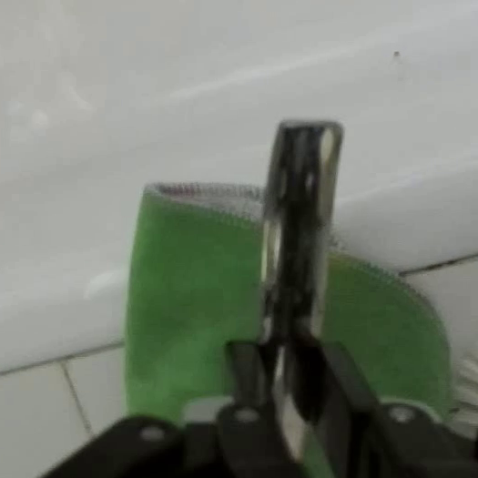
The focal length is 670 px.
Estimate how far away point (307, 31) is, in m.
0.22
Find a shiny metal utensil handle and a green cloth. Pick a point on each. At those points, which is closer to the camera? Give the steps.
Shiny metal utensil handle: pixel (308, 140), depth ≈ 15.9 cm
Green cloth: pixel (195, 270), depth ≈ 20.8 cm
Comparison: 15.9 < 20.8
Answer: shiny metal utensil handle
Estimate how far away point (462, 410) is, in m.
0.23
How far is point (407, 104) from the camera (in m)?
0.21
